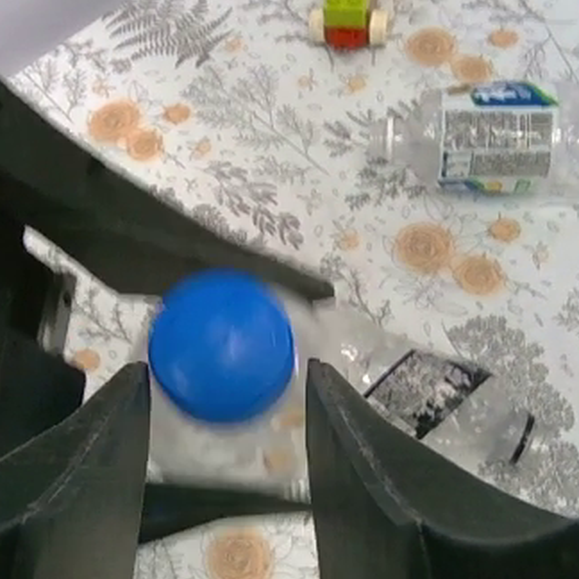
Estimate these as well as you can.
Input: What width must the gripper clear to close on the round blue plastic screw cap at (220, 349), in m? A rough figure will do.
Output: Best guess: 0.03 m.
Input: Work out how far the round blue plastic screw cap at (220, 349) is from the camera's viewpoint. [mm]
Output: It's roughly 135 mm from the lens.
